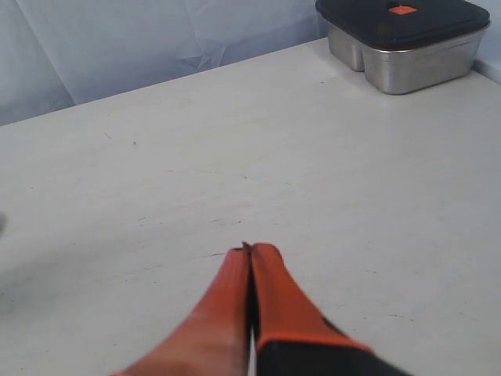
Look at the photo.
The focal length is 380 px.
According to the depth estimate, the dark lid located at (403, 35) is 0.450 metres from the camera.
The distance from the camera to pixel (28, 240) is 0.409 metres.
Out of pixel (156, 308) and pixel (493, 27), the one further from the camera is pixel (493, 27).
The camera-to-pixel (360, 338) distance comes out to 0.268 metres.
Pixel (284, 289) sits 0.090 metres from the camera.
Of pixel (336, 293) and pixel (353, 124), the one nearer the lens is pixel (336, 293).
